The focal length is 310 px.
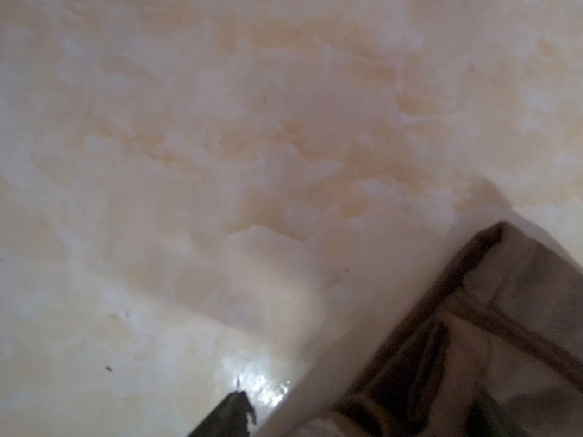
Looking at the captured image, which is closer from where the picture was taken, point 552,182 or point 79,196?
point 552,182

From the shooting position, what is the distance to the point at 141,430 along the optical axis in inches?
5.13

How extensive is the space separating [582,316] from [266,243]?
0.378ft

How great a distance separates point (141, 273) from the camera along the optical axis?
12.2cm

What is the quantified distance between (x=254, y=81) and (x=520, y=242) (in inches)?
4.05

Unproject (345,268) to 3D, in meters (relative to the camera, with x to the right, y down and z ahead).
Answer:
(0.020, 0.017, 0.109)

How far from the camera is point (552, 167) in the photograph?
9.2 centimetres

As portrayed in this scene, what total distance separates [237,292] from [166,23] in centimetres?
8.5

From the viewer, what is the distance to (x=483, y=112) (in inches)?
3.72

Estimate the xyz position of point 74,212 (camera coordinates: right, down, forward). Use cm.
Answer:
(-7.2, -0.1, 12.4)

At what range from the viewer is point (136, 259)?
0.122 m

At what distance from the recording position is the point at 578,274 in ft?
0.300

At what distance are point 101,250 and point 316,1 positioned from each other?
0.107m

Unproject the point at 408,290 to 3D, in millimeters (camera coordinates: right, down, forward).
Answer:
(42, 24, 105)

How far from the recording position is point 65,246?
0.414 ft

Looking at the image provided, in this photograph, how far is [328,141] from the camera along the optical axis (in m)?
0.105

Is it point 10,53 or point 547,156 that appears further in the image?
point 10,53

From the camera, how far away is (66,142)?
0.399ft

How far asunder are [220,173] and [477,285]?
0.315ft

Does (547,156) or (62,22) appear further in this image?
(62,22)

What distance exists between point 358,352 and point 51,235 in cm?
11.4
